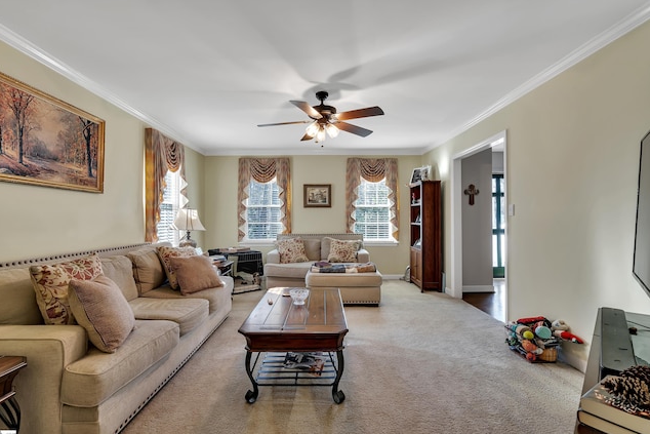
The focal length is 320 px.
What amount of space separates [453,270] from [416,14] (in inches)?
158

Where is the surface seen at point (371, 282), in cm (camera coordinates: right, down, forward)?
(66, 93, 449)

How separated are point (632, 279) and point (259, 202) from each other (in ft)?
17.9

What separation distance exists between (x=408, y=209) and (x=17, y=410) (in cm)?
589

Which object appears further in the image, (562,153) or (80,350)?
(562,153)

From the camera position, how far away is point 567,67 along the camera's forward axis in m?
2.67

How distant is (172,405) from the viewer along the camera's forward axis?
2.15 metres

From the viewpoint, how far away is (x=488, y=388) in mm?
2367

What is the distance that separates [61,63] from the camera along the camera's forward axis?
266 cm

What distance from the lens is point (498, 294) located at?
5201 mm

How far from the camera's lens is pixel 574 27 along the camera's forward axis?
2190 millimetres

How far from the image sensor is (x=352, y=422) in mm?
1970

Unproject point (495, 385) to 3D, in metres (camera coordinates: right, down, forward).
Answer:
(1.30, 1.28, 2.41)

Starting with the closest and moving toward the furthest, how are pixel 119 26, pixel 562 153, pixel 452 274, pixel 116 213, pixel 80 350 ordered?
pixel 80 350
pixel 119 26
pixel 562 153
pixel 116 213
pixel 452 274

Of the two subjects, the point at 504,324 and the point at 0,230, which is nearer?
the point at 0,230

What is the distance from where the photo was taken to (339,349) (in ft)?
7.09

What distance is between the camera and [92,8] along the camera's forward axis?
1973 millimetres

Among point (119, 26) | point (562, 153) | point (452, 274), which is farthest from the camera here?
point (452, 274)

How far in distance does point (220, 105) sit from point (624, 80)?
12.0 feet

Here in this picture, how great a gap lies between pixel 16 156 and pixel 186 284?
5.56ft

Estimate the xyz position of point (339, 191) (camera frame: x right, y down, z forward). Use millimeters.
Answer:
(298, -517, 6382)

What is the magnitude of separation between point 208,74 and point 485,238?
16.1 ft
